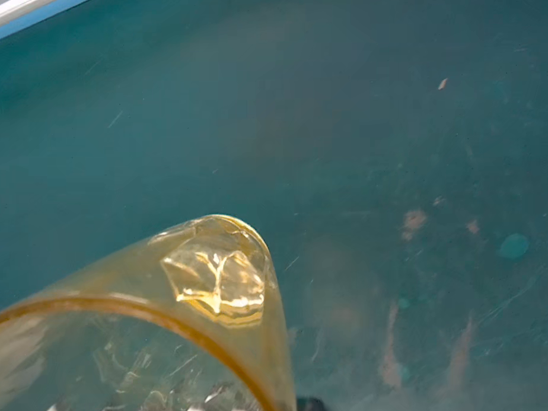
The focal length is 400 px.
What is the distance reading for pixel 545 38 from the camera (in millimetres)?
291

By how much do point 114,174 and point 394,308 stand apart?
28.6cm

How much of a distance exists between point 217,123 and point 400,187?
0.560 feet

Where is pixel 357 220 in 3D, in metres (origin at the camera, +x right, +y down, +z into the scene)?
(0.067, 0.011, 0.319)

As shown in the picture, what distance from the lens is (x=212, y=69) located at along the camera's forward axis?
0.378 m

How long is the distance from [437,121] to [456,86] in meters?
0.029

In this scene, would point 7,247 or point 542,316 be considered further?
point 7,247

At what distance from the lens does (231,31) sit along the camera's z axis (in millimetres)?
377

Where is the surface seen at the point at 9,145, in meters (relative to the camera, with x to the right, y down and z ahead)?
(-0.294, -0.064, 0.449)

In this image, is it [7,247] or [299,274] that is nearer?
[299,274]

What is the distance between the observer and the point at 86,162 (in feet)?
1.348

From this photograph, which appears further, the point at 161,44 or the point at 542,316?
the point at 161,44

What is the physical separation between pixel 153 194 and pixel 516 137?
308 millimetres

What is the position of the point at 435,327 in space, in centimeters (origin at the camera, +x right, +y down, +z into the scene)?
(11.8, 8.2, 29.3)

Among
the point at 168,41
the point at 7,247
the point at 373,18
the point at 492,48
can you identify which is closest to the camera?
the point at 492,48

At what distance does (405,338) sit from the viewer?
298mm

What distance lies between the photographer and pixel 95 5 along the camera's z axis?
0.435 m

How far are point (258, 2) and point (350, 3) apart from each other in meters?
0.087

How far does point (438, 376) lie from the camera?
288mm

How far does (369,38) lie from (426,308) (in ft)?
0.684

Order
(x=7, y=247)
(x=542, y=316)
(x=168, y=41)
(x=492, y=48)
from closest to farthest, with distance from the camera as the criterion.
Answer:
(x=542, y=316), (x=492, y=48), (x=168, y=41), (x=7, y=247)

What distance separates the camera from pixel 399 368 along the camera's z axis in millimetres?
297

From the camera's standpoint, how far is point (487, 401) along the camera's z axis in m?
0.277
